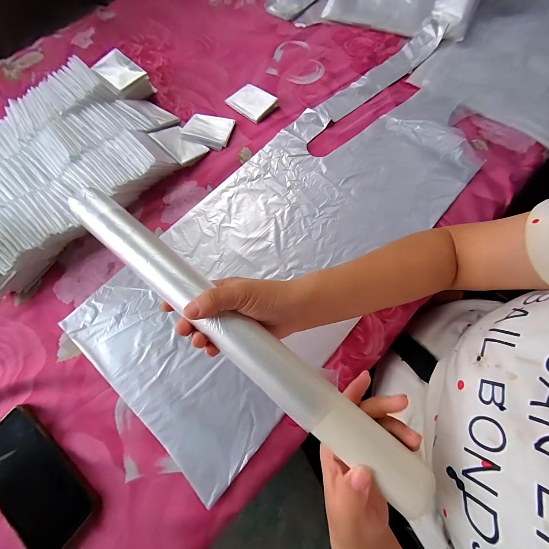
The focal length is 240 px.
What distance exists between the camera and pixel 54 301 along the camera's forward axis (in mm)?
337

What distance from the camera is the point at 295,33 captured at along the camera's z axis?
0.498m

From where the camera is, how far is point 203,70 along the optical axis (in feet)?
1.558

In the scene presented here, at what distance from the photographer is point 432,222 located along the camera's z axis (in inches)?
14.40

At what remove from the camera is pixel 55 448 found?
0.283 metres

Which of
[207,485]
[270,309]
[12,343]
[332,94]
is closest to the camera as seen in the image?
[270,309]

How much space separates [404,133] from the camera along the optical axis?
0.409 meters

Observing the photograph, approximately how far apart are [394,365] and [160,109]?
0.589m

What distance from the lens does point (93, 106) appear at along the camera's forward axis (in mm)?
390

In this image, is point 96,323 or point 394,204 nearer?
point 96,323

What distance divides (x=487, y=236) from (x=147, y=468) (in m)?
0.455

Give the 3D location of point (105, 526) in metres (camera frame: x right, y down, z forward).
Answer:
(-0.189, 0.283, 0.264)

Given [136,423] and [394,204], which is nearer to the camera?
[136,423]

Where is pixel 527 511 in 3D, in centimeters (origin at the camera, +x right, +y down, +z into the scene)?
(15.6, 14.6, 14.5)

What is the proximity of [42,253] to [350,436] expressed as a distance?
0.439m

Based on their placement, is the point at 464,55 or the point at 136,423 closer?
the point at 136,423

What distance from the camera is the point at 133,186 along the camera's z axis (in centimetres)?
36.2

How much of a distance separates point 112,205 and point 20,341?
253 millimetres

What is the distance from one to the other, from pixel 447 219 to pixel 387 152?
0.154 meters

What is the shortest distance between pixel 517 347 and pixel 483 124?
1.442ft

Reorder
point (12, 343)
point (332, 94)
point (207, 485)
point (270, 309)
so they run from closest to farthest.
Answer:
point (270, 309), point (207, 485), point (12, 343), point (332, 94)

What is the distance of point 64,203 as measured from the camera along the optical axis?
33.9 cm

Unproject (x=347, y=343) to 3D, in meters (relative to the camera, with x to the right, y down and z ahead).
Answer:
(0.100, 0.094, 0.320)
